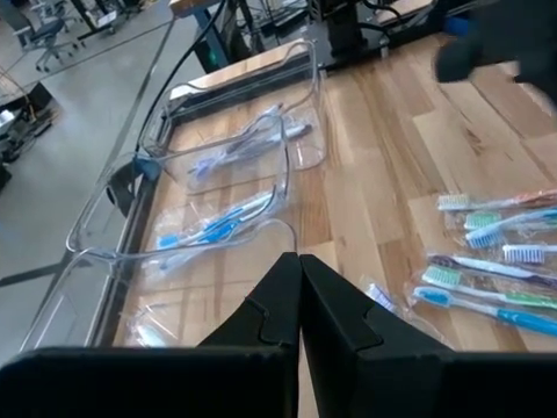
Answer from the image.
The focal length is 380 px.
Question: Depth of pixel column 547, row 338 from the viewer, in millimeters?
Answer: 284

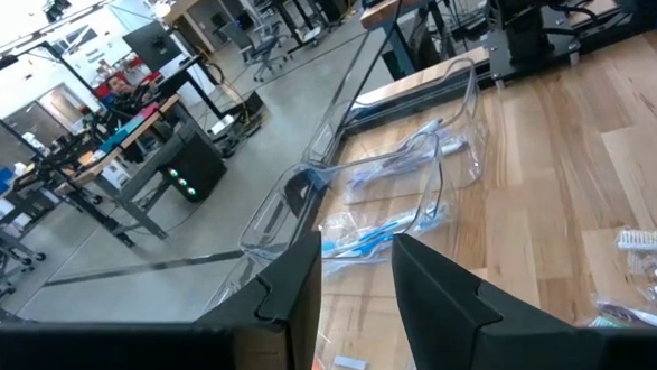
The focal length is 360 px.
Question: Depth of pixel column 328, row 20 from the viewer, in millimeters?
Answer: 5600

